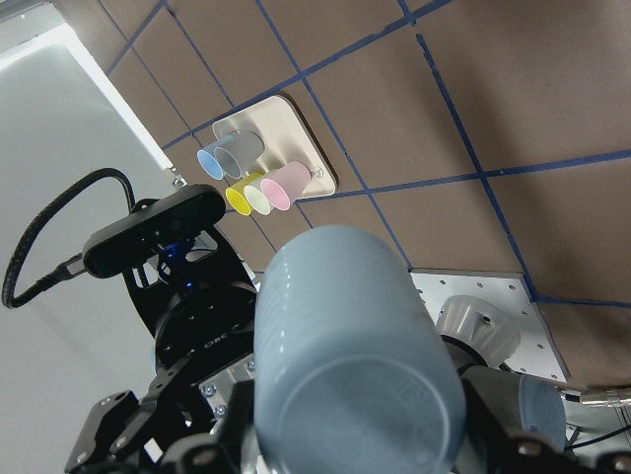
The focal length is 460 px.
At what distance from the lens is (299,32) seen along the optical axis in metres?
0.711

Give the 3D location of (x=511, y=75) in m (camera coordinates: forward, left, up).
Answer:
(0.542, -0.229, 0.191)

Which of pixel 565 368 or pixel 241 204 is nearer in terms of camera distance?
pixel 565 368

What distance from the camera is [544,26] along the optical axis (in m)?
0.484

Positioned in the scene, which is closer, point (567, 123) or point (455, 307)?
point (567, 123)

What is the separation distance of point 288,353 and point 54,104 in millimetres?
2244

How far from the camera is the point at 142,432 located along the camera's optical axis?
0.628 ft

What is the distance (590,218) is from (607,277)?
10.5 centimetres

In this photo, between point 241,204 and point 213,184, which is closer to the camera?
point 241,204

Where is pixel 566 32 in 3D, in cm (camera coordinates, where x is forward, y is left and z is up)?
(47.6, -25.9, 21.4)

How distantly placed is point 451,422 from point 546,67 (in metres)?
0.508

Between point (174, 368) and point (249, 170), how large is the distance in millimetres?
887

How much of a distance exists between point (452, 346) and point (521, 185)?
0.306m

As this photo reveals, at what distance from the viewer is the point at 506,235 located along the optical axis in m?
0.711

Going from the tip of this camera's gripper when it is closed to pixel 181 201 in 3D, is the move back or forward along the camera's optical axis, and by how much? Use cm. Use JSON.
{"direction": "forward", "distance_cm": 10.7}

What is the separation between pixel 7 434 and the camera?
1682 millimetres

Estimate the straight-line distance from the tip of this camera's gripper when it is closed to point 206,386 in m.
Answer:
0.093

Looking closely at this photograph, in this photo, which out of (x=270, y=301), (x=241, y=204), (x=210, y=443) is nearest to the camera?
(x=210, y=443)

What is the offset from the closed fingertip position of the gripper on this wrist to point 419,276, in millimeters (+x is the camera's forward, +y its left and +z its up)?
(745, -189, -19)

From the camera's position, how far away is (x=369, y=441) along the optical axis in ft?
0.390

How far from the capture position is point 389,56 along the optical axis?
0.633 m

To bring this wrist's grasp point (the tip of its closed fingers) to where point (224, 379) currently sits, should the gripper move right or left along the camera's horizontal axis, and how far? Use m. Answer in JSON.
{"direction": "left", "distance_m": 0.056}

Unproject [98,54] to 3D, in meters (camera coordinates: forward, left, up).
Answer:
(1.199, 0.576, 0.478)

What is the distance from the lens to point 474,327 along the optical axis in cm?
81.0

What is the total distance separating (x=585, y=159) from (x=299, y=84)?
0.458 m

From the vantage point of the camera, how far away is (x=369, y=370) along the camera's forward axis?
115mm

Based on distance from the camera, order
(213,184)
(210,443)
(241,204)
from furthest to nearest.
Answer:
(213,184)
(241,204)
(210,443)
